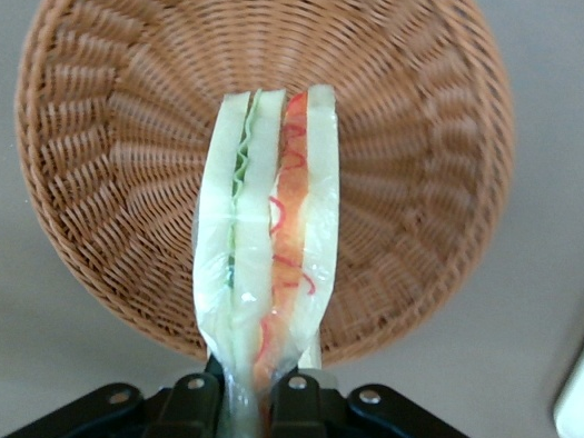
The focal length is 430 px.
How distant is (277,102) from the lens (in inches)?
6.17

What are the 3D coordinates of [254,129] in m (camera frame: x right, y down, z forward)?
(-0.013, -0.031, 0.150)

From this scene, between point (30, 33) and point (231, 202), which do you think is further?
point (30, 33)

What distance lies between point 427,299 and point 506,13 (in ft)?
0.601

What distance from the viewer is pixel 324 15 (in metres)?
0.257

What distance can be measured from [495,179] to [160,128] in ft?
0.700

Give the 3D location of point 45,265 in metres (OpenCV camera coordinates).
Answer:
(-0.204, 0.038, 0.356)

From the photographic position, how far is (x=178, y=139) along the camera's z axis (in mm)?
293

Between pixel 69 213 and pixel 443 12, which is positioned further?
pixel 69 213

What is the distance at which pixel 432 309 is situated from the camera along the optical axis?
276 millimetres

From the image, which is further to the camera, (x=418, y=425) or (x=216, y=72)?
(x=216, y=72)

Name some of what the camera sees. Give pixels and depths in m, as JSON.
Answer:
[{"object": "sandwich", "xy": [267, 260], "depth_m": 0.131}]

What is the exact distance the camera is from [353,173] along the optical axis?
0.292 meters

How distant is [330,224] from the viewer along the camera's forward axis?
0.135 meters

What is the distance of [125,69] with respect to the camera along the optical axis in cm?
27.9

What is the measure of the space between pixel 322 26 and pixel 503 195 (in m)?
0.146

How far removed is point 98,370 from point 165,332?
134 millimetres

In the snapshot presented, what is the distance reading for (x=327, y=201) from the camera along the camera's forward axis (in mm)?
136
